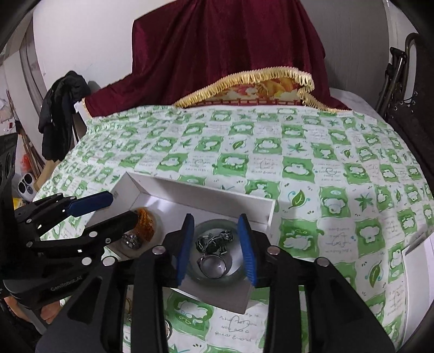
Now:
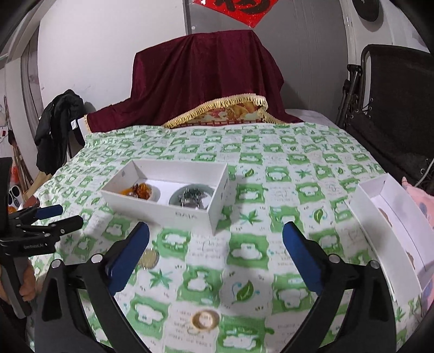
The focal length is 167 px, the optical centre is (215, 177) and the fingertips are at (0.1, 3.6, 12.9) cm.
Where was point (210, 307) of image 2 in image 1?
out of view
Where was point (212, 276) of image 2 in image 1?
out of view
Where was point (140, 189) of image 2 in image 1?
[140, 220]
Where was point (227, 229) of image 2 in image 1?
[263, 302]
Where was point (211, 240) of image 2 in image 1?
[240, 316]
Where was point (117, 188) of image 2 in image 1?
[110, 216]
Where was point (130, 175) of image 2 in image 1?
[128, 191]
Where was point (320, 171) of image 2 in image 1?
[380, 197]
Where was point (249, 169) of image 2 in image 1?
[297, 191]
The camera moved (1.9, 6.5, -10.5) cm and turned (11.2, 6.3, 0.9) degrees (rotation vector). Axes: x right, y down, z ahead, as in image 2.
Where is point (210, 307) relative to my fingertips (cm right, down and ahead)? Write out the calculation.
Same point in image 1: out of view, so can't triangulate
Estimated depth ≈ 12.2 cm
Right of the camera ≈ -0.5 cm
Down from the camera ≈ 12.2 cm
Offset = (right, down, depth) - fingertips = (-0.5, 12.2, 12.2) - (0.1, 3.6, 12.9) = (-0.6, 8.6, -0.7) cm
Would the fingertips close on that exact spot? no
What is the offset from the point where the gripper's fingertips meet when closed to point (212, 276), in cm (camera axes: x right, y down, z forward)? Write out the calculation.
Same point in image 1: out of view, so can't triangulate
Estimated depth ≈ 15.0 cm
Right of the camera ≈ -0.4 cm
Down from the camera ≈ 10.2 cm
Offset = (right, down, depth) - fingertips = (-0.4, 10.2, 15.0) - (0.1, 3.6, 12.9) = (-0.5, 6.6, 2.1) cm
Would the fingertips close on that exact spot? no
